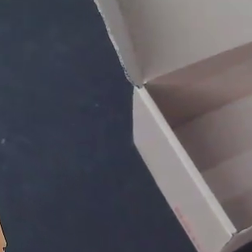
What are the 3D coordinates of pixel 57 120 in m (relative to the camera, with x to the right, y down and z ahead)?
(-0.062, -0.005, 0.400)

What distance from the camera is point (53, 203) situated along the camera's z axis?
1.186 ft

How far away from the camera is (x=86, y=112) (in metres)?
0.405

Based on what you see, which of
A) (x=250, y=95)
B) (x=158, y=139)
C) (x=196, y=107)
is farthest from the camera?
(x=250, y=95)

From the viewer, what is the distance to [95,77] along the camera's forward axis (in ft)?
1.393

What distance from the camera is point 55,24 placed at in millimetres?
459

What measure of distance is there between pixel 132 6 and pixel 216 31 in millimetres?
68

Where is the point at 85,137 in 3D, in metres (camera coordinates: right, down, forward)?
(-0.036, 0.010, 0.392)

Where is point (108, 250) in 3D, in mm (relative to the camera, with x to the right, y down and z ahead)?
(-15, 98, 342)

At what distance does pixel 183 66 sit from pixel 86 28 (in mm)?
175

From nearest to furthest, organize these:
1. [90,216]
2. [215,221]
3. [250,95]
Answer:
[215,221] → [90,216] → [250,95]

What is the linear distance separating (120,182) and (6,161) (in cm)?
10.4

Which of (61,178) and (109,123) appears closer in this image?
(61,178)

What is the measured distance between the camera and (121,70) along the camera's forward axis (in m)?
0.430

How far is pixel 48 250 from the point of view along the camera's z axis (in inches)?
13.44

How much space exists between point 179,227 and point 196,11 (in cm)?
17.1

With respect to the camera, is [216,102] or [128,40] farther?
[216,102]

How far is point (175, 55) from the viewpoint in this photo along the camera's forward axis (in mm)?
313

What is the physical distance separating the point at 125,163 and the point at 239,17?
155mm

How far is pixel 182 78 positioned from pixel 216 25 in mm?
48

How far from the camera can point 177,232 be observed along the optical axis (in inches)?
13.82

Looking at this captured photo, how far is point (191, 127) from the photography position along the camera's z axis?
0.394 meters

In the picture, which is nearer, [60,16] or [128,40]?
[128,40]
